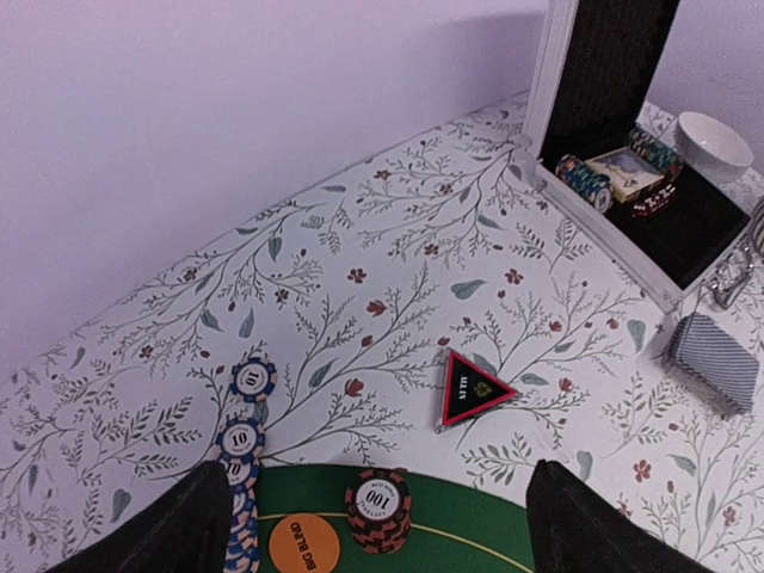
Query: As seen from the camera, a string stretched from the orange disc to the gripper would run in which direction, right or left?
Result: Right
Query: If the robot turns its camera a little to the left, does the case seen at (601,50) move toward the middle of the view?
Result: No
